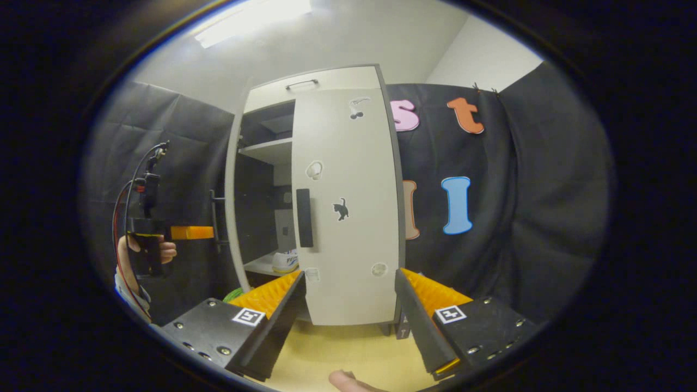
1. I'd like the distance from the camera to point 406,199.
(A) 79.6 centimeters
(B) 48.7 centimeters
A
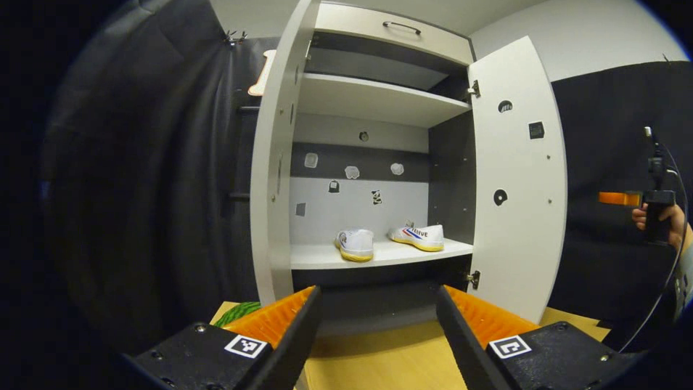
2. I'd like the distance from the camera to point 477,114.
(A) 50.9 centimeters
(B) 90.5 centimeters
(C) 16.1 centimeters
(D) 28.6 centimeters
A
